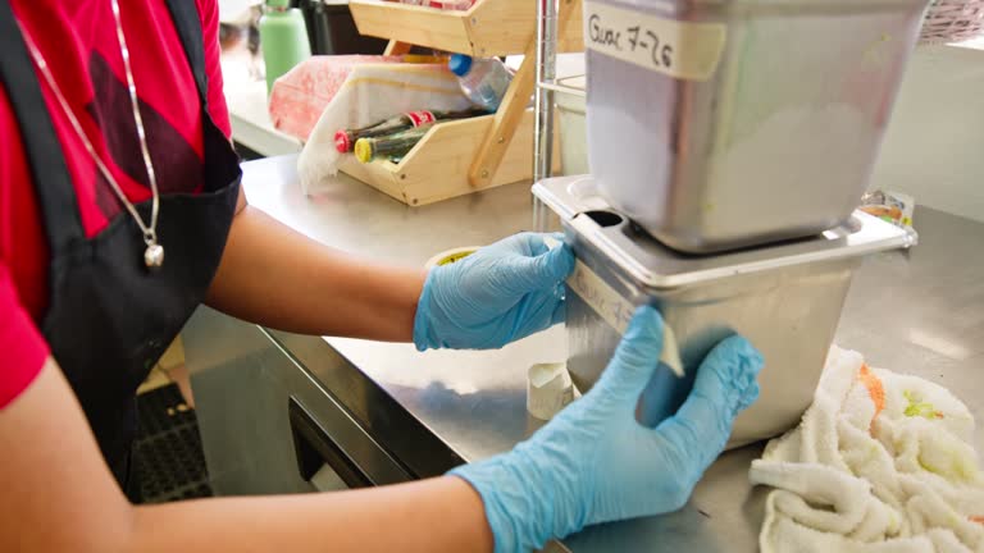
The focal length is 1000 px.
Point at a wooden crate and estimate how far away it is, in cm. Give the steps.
Position in the image: (447, 161)
Edge pixels: (340, 169), (555, 141)
Size in pixels = √((555 - 340)² + (169 - 141)²) = 217 px
Physical size ≈ 22.5 cm
Distance from the camera = focal length · physical size / size in pixels = 1000 · 22.5 / 217 = 103.7 cm
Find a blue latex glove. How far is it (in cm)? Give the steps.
Position in the image: (493, 295)
Edge pixels: (414, 330), (573, 260)
Size in pixels = √((573 - 414)² + (330 - 260)²) = 174 px
Physical size ≈ 12.5 cm
Distance from the camera = focal length · physical size / size in pixels = 1000 · 12.5 / 174 = 71.8 cm
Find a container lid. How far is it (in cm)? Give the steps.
Position in the image: (689, 265)
Edge pixels: (533, 193), (912, 245)
Size in pixels = √((912 - 533)² + (245 - 193)²) = 383 px
Physical size ≈ 21.6 cm
Distance from the camera = focal length · physical size / size in pixels = 1000 · 21.6 / 383 = 56.4 cm
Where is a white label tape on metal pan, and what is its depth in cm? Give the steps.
Position in the image: (618, 310)
Edge pixels: (572, 273), (682, 362)
Size in pixels = √((682 - 572)² + (362 - 273)²) = 141 px
Physical size ≈ 8.5 cm
Distance from the camera = focal length · physical size / size in pixels = 1000 · 8.5 / 141 = 60.3 cm
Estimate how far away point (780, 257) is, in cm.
54.7
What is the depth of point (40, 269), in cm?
54.0
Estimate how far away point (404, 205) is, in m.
1.04
